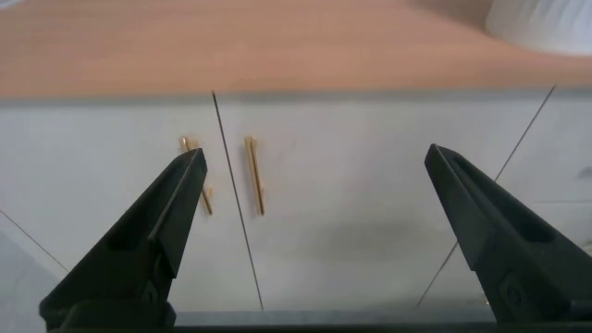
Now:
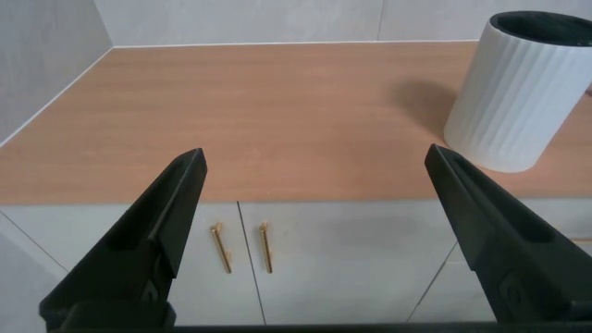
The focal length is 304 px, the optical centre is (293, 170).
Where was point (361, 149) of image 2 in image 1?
[379, 42]
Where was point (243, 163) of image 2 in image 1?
[224, 53]
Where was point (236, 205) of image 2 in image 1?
[213, 104]
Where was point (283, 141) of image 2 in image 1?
[278, 36]
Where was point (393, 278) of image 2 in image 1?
[415, 233]
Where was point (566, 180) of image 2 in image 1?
out of view
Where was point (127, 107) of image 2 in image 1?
[86, 16]
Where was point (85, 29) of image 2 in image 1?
out of view
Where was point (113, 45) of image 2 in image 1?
out of view
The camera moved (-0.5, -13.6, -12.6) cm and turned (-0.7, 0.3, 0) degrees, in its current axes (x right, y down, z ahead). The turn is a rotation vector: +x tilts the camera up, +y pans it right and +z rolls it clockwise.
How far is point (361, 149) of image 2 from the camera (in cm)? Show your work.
Same point in image 1: (379, 42)
Lens distortion: small
Corrected for the turn = (379, 42) rotated by (0.7, -0.3, 0) degrees = (378, 38)
Shift in y = 38 - 149 = -111 px
Pixels from centre = 38 - 170 = -132 px
Depth = (focal length * move down - pixels from centre * move ahead) / shift = (304 * (-13.6) - (-132) * (-12.6)) / (-111) = (-4134.4 - 1663.2) / (-111) = -5797.6 / (-111) = 52.2 cm
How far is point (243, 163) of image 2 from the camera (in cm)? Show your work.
Same point in image 1: (224, 53)
Lens distortion: small
Corrected for the turn = (224, 53) rotated by (0.7, -0.3, 0) degrees = (222, 49)
Shift in y = 49 - 163 = -114 px
Pixels from centre = 49 - 170 = -121 px
Depth = (focal length * move down - pixels from centre * move ahead) / shift = (304 * (-13.6) - (-121) * (-12.6)) / (-114) = (-4134.4 - 1524.6) / (-114) = -5659 / (-114) = 49.6 cm
